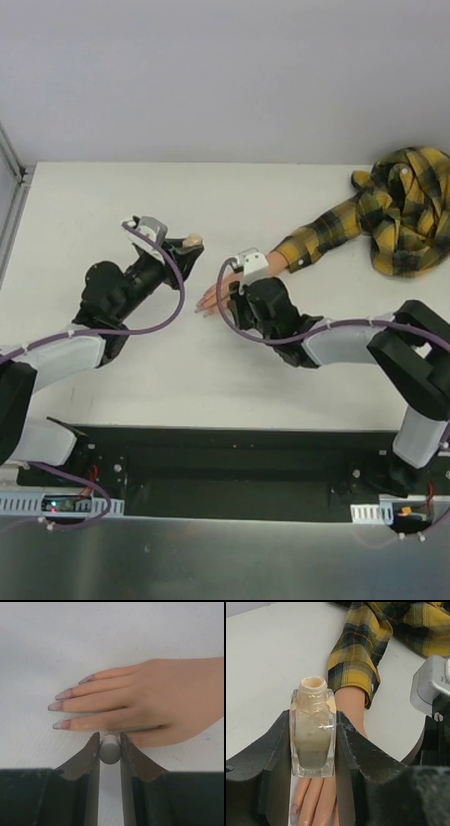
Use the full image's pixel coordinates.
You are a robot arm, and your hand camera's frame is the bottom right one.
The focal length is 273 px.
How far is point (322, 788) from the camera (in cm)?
30.7
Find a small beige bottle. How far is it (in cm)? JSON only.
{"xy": [313, 723], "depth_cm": 11.6}
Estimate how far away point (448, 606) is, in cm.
58.1
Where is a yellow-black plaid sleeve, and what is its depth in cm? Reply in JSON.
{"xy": [360, 648], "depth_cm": 45.4}
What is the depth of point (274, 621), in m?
0.568
